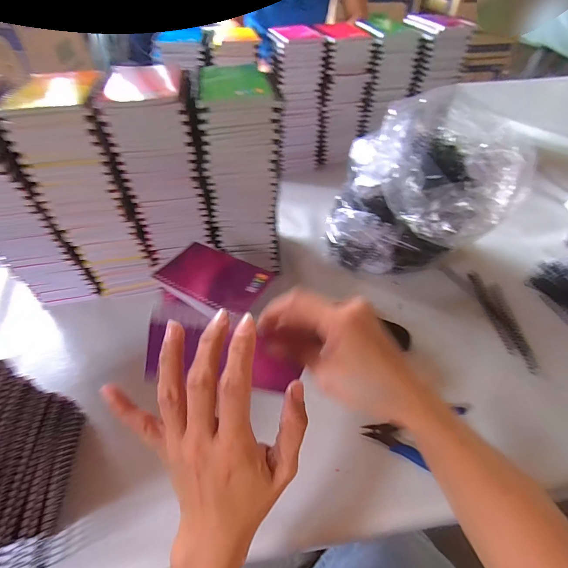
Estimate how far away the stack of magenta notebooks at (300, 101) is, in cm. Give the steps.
Endpoints: (295, 25), (308, 172)
True size ≈ 32.9 cm
Size in pixels = sqrt((308 - 295)^2 + (172 - 25)^2) = 148 px
Focal length ≈ 320 px
Distance = focal length * true size / size in pixels = 320 * 32.9 / 148 = 71.1 cm
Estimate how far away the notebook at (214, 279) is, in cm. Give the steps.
Endpoints: (161, 267), (251, 306)
True size ≈ 11.7 cm
Size in pixels = sqrt((251 - 161)^2 + (306 - 267)^2) = 98 px
Distance = focal length * true size / size in pixels = 320 * 11.7 / 98 = 38.2 cm
